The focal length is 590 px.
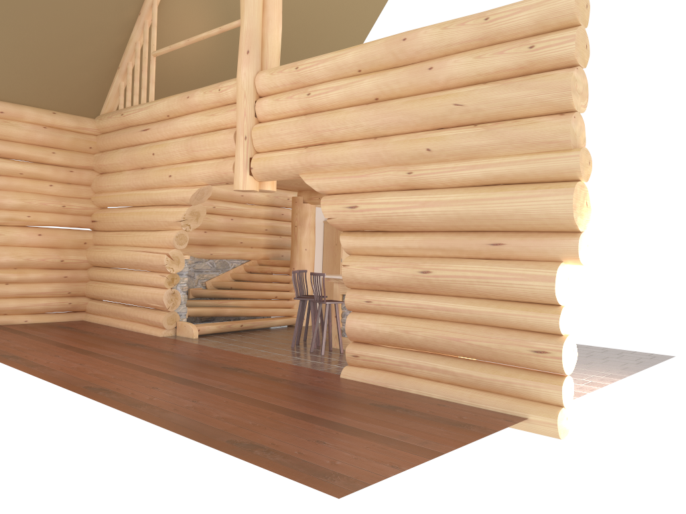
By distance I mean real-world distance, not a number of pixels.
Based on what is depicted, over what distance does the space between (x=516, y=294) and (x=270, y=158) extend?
14.5 ft

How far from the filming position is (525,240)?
638 centimetres

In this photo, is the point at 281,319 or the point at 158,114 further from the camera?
the point at 281,319

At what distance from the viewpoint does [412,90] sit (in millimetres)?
7477

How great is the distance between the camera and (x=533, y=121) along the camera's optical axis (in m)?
6.32

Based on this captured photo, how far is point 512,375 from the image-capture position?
6378 millimetres

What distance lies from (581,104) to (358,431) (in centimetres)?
407

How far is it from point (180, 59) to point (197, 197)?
439cm

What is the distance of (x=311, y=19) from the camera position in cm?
1441

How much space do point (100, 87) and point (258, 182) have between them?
5354mm

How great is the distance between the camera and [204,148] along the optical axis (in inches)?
402

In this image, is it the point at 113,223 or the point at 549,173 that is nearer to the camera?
the point at 549,173

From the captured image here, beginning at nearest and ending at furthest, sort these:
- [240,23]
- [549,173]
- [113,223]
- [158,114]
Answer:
1. [549,173]
2. [240,23]
3. [158,114]
4. [113,223]

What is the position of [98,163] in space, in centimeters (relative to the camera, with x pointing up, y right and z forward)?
(199, -521, 1267)

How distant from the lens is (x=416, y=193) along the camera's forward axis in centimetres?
727

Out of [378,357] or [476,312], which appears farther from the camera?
[378,357]

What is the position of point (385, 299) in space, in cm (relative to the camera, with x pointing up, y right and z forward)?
(-54, 54, 752)

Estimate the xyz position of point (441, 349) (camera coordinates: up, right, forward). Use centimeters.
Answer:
(-108, 115, 694)

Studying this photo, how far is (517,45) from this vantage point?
6496mm

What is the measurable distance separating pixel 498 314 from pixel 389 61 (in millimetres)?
3562

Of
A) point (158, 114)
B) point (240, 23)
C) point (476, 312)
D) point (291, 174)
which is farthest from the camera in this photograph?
point (158, 114)

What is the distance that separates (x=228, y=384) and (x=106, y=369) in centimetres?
183

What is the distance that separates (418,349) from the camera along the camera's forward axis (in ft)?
23.7
